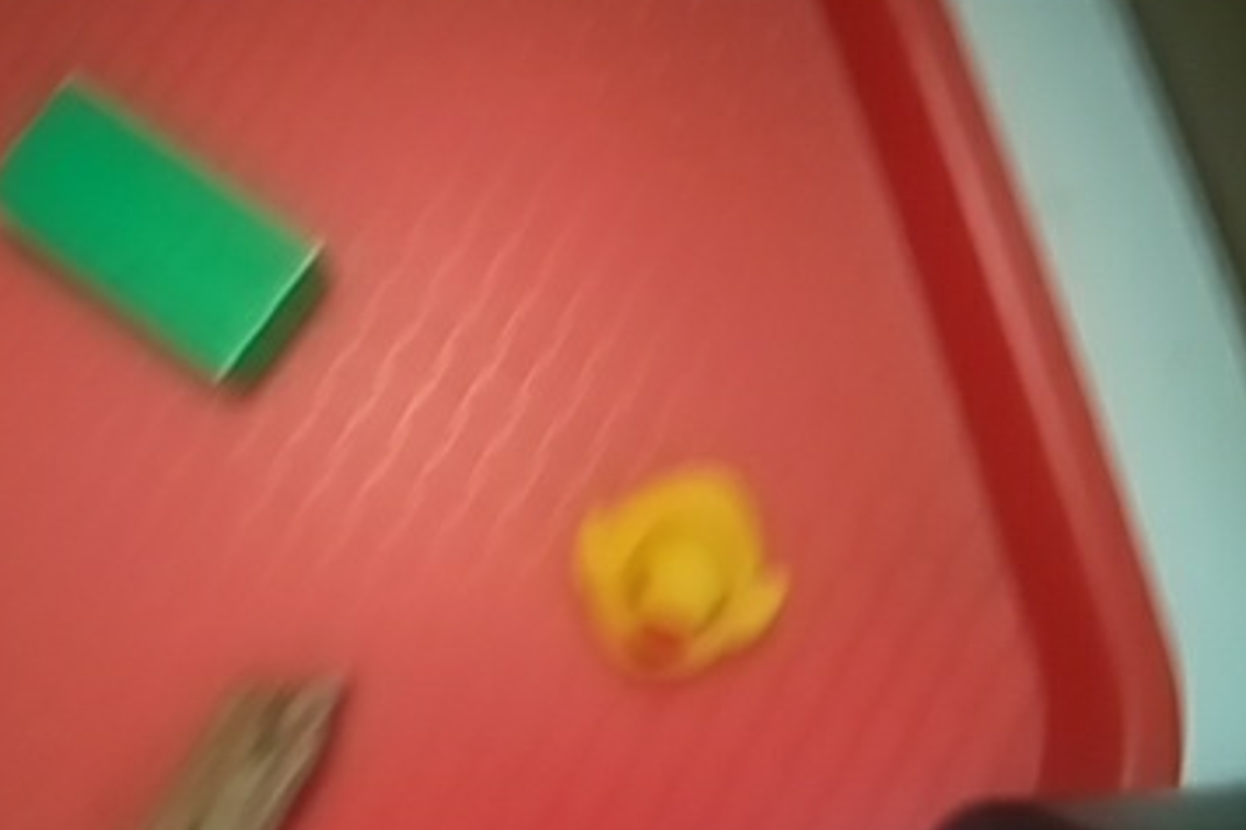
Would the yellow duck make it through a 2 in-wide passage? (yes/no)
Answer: Yes.
